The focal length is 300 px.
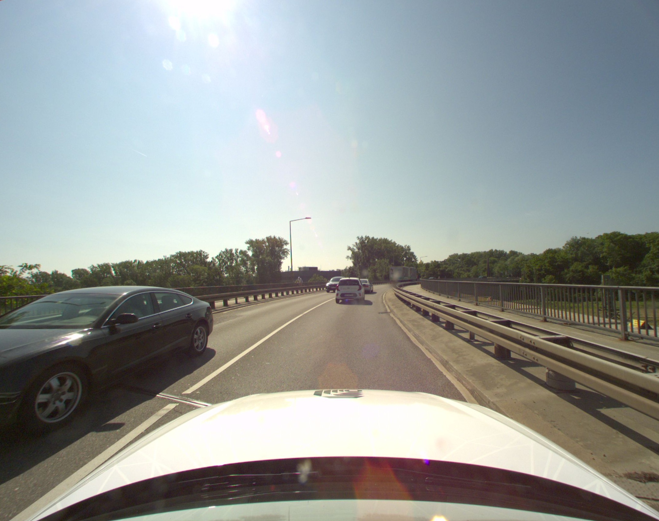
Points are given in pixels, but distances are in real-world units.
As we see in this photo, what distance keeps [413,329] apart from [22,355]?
7276 millimetres

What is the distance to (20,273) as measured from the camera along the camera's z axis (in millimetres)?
9740

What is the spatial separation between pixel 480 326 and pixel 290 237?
32.3m

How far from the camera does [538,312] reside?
26.4ft

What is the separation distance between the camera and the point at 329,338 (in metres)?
7.00

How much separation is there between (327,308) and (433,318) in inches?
233

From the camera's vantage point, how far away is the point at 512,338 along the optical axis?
3.88 metres

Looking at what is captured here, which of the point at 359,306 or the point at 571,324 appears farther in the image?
the point at 359,306

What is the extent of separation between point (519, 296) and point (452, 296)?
8.35 metres

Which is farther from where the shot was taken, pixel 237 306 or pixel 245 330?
pixel 237 306

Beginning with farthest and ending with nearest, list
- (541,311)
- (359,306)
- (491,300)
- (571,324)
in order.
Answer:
(359,306) > (491,300) > (541,311) > (571,324)

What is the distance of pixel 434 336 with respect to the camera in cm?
660

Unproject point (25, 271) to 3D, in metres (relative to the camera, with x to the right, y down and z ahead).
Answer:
(-10.00, 0.34, 9.90)

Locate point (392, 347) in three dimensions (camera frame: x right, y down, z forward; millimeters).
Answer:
(1309, 1780, 6079)

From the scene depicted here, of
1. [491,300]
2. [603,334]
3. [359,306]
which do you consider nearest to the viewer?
[603,334]

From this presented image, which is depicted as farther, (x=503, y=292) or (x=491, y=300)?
(x=491, y=300)

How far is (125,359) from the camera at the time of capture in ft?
12.9

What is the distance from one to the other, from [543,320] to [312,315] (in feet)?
24.1

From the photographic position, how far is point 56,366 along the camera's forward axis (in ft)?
10.6

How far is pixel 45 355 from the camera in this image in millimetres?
3230

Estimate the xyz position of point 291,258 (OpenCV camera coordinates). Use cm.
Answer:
(-456, -25, 3576)

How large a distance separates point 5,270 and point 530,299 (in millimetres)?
15084

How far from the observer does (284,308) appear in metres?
14.1
